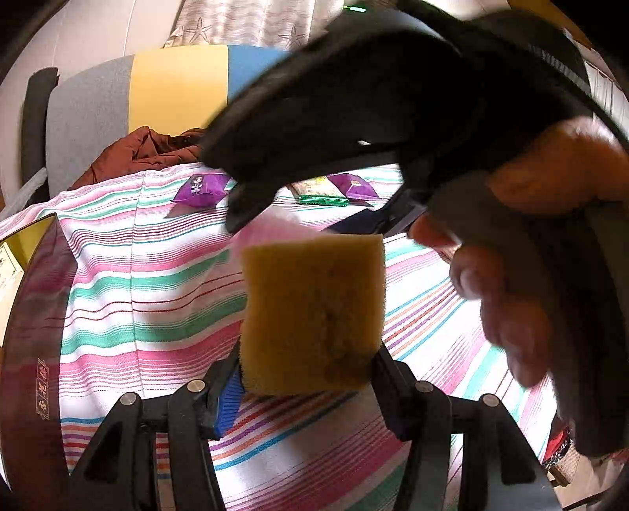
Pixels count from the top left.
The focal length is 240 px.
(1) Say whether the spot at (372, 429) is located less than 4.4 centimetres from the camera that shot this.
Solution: No
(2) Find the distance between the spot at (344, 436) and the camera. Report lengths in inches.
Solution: The spot at (344, 436) sits about 3.8 inches away.
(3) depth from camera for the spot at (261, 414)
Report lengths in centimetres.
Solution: The depth is 10.0 centimetres.
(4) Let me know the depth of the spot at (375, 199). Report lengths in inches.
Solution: Estimated at 11.7 inches.
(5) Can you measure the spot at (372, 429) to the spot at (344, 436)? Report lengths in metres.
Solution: Straight line: 0.015 metres.
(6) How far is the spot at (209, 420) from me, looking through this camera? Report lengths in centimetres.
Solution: It's 5.9 centimetres away.
